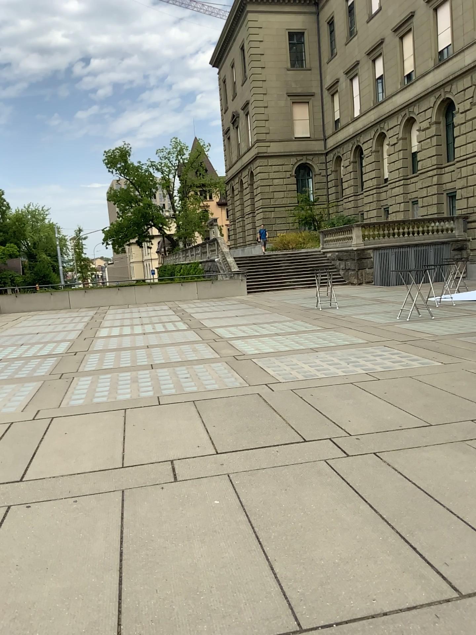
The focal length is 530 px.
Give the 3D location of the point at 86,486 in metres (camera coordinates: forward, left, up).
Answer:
(3.73, 1.08, -1.20)

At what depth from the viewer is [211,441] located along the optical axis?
4.45m

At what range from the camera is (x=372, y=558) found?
8.66 feet

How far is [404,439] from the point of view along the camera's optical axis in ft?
14.0

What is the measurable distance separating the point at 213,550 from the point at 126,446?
1837 millimetres

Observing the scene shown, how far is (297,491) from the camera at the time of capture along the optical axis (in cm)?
345

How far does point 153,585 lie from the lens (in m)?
2.53

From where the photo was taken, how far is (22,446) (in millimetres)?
4559

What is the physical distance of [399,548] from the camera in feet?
8.91

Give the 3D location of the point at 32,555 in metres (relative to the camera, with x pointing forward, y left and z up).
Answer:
(2.86, 1.12, -1.30)

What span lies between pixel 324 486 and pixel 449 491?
2.54 ft

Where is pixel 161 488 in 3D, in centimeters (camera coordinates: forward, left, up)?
(361, 53, -118)

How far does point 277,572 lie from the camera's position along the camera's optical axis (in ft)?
8.42

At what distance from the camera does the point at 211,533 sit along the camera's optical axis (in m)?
2.97
